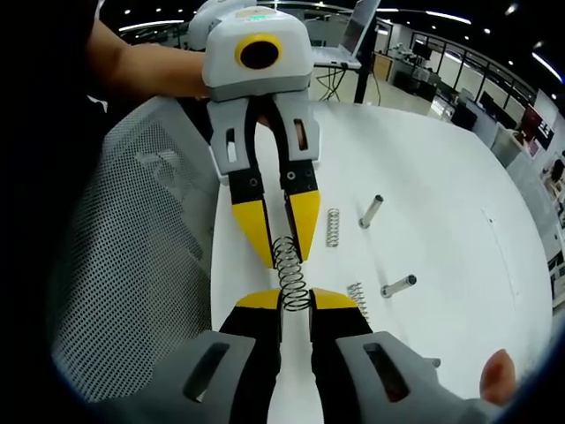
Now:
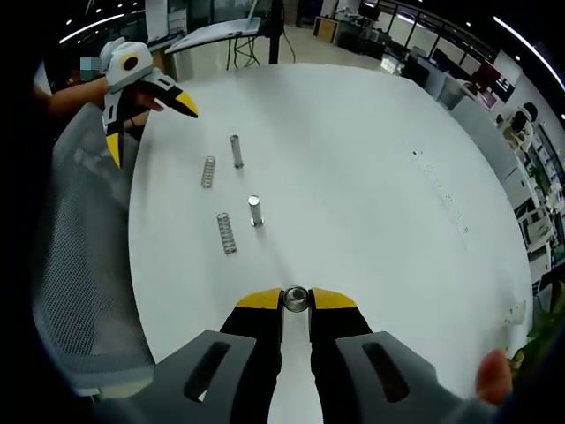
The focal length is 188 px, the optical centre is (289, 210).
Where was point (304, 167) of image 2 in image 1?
[419, 234]
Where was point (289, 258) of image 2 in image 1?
[408, 328]
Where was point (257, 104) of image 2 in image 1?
[363, 150]
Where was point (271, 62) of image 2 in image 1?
[356, 101]
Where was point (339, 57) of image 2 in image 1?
[394, 97]
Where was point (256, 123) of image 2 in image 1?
[369, 174]
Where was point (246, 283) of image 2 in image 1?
hidden
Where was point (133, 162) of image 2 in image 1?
[215, 183]
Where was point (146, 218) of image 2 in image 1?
[243, 267]
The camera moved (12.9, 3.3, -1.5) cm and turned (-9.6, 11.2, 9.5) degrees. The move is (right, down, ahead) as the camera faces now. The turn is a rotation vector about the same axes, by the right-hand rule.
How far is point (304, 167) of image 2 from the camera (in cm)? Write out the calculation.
In image 1: (419, 234)
Lens distortion: too large to triangulate
Depth ≈ 28.9 cm
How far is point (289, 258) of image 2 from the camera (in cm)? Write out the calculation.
In image 1: (408, 328)
Lens distortion: too large to triangulate
Depth ≈ 22.1 cm
